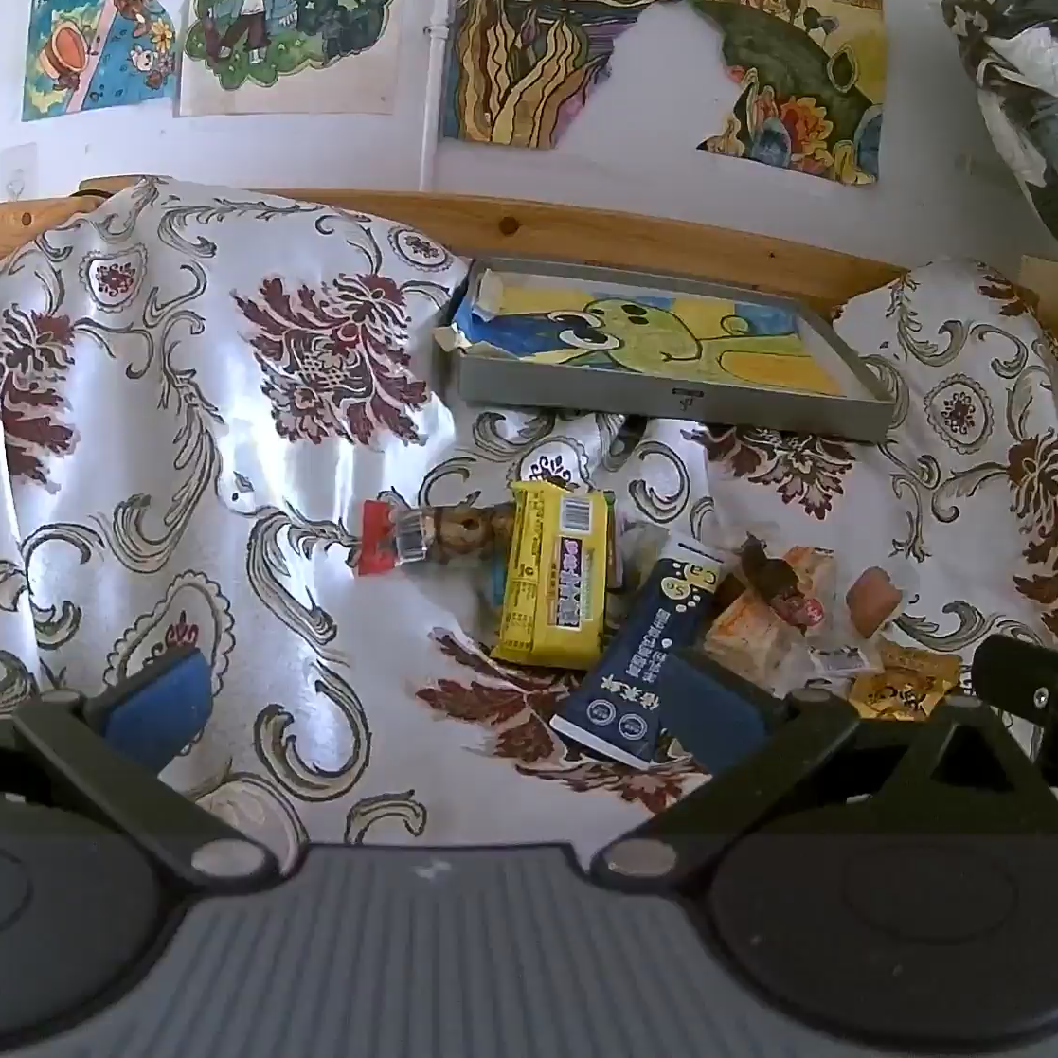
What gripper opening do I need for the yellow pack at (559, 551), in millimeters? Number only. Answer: 51
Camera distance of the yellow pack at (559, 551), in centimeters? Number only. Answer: 35.8
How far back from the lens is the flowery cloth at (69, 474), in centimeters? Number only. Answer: 32.7
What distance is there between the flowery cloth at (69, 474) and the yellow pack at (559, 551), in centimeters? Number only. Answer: 25.7
